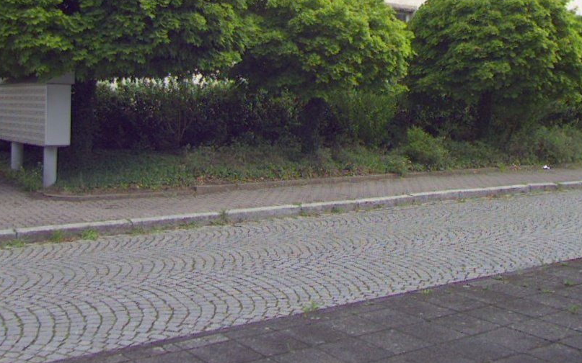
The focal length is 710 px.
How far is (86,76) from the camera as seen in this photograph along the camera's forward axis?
11.2m

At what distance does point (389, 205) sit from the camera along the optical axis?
37.0ft

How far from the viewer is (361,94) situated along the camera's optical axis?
1715 cm

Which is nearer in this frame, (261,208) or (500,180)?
(261,208)

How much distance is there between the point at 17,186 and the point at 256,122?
24.9 ft

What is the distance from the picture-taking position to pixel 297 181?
12.8 meters

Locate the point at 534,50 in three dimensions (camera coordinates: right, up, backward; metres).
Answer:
(5.37, 2.83, -16.38)

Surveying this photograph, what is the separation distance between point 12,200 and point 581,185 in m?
11.0

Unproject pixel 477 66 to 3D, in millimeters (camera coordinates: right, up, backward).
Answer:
(4033, 2445, -15997)

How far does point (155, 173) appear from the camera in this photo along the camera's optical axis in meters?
11.7

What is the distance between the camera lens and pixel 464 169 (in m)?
16.0

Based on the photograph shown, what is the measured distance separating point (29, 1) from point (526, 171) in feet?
36.6

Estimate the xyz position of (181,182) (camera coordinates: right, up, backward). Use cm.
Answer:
(-182, -2, -1167)

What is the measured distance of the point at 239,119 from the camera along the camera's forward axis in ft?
56.1

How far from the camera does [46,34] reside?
941 centimetres

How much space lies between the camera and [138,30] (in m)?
9.97

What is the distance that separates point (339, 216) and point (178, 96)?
733cm

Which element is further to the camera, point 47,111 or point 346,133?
point 346,133

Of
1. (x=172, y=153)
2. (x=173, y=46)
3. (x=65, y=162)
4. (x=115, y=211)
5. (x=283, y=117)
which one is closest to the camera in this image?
(x=115, y=211)

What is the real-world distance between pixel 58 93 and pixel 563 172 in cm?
1120

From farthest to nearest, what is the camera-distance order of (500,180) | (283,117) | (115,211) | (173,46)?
(283,117), (500,180), (173,46), (115,211)

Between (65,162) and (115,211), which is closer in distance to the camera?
(115,211)

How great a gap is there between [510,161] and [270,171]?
6946mm
